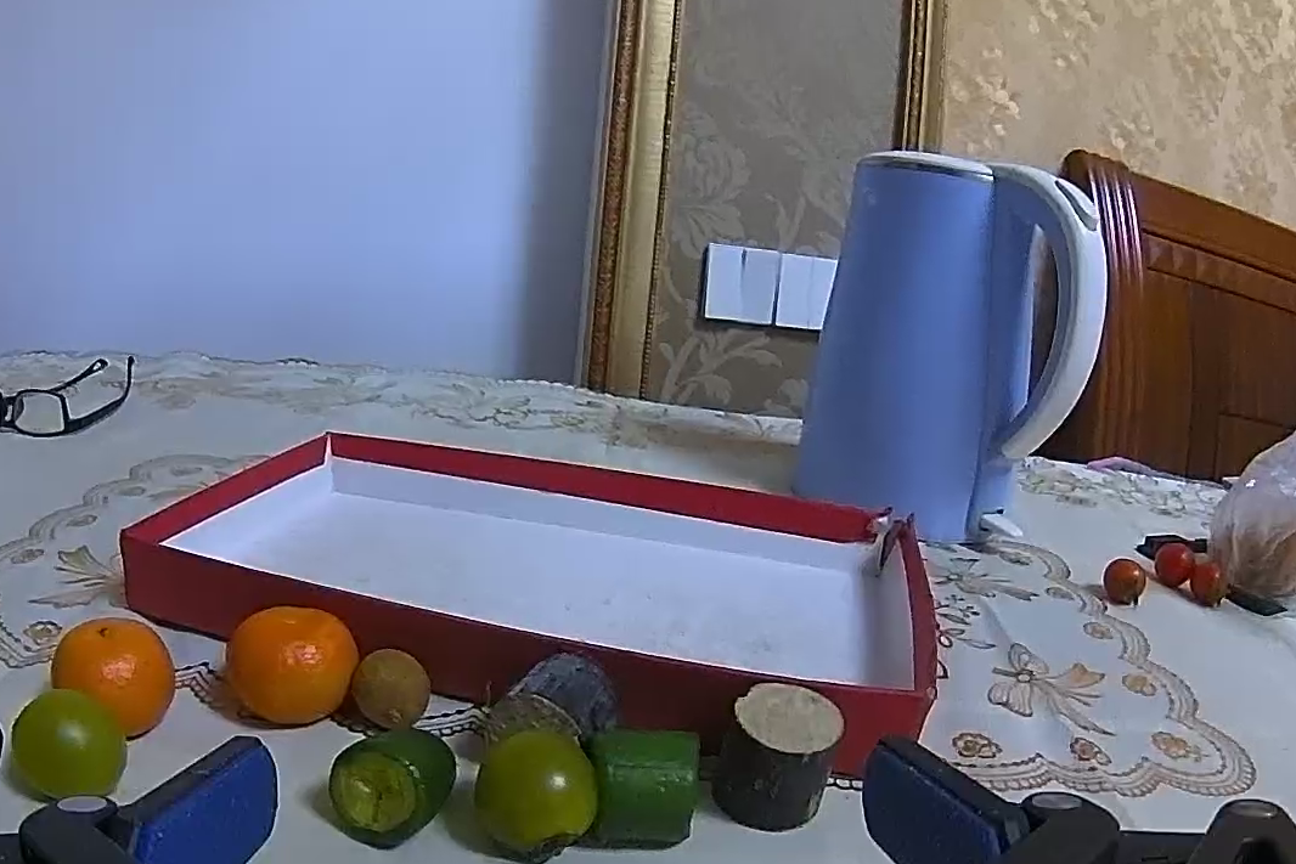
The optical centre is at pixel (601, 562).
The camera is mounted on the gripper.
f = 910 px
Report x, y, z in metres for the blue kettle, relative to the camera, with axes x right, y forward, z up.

[0.205, 0.501, 0.068]

